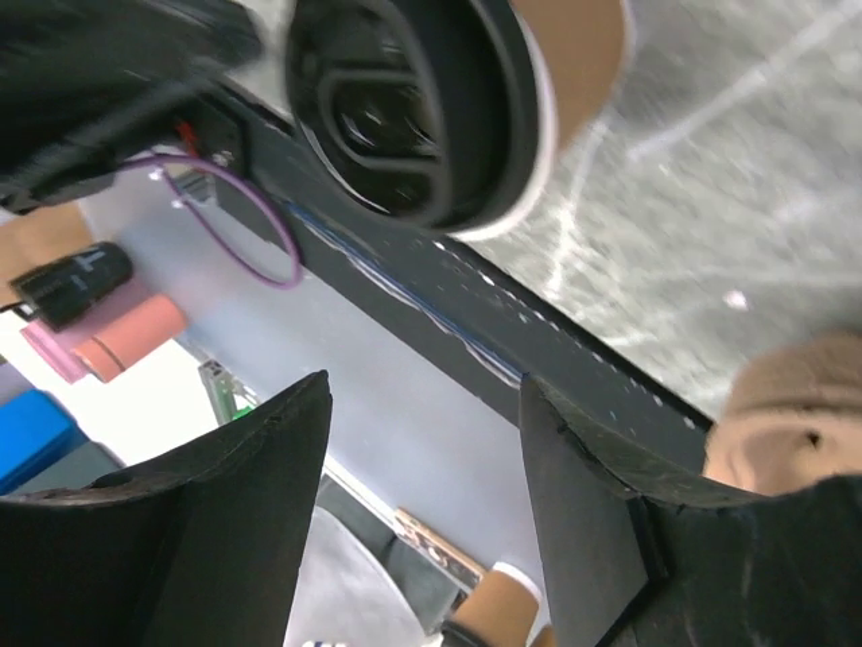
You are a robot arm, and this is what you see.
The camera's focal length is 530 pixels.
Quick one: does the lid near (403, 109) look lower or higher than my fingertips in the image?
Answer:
higher
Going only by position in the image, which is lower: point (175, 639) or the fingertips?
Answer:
point (175, 639)
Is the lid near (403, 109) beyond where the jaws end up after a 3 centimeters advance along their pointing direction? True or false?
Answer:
true
